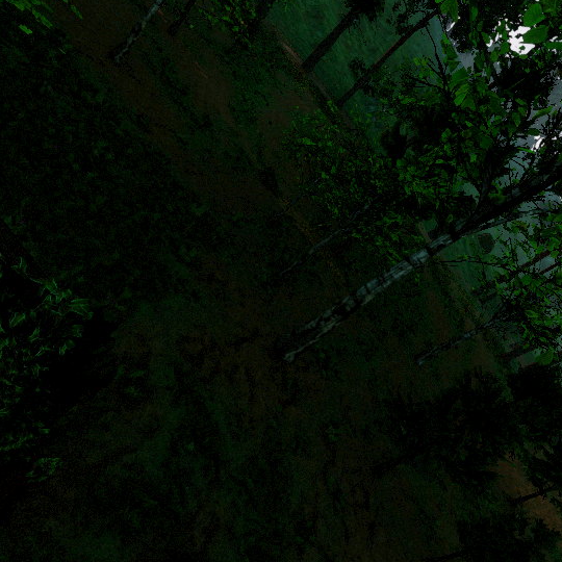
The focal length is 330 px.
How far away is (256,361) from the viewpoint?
9.31 m

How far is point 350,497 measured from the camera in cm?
946

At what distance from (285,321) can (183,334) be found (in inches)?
179

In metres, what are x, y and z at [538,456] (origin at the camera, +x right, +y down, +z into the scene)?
(19.58, 13.29, 24.63)

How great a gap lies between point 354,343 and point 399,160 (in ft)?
26.9

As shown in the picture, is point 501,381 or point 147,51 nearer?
point 147,51

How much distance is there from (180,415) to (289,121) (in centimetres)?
2146

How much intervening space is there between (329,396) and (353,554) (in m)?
4.11

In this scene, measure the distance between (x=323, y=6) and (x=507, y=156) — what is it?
42761mm

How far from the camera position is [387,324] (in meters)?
19.5

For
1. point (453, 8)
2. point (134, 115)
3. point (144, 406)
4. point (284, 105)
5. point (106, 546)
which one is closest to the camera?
point (453, 8)

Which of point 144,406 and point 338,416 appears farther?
point 338,416

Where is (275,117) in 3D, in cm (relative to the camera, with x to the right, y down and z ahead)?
(-34, -1118, 2241)

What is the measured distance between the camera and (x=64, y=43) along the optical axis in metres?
10.3

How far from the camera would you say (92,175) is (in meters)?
8.46

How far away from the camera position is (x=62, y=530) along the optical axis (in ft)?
15.4

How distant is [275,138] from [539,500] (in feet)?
97.6

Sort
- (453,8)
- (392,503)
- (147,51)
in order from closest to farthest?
1. (453,8)
2. (392,503)
3. (147,51)

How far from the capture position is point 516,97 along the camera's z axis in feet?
50.6

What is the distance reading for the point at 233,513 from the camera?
6785 millimetres

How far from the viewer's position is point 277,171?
73.9 feet

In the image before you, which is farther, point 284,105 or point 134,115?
point 284,105

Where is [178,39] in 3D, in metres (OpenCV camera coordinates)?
(-5.73, -13.64, 18.69)
